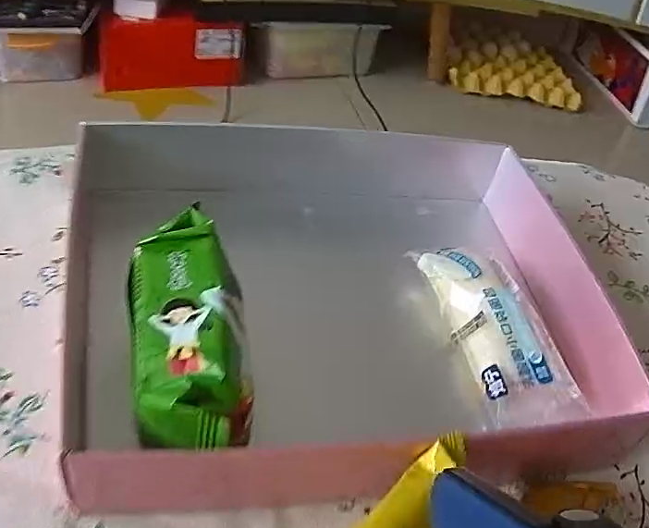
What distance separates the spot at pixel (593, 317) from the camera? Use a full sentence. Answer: The spot at pixel (593, 317) appears at a camera distance of 13.0 inches.
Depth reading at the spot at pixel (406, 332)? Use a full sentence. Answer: In this image, the depth of the spot at pixel (406, 332) is roughly 13.3 inches.
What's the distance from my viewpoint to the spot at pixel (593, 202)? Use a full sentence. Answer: The depth of the spot at pixel (593, 202) is 18.5 inches.
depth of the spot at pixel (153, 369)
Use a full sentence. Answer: As far as I can tell, the spot at pixel (153, 369) is 9.0 inches from the camera.
